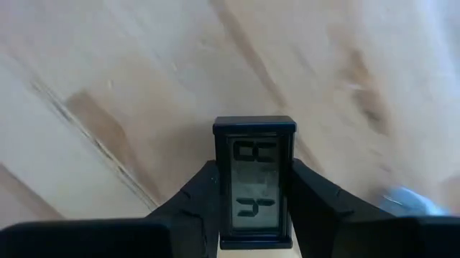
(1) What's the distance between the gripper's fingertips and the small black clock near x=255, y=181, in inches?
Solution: Approximately 0.4 inches.
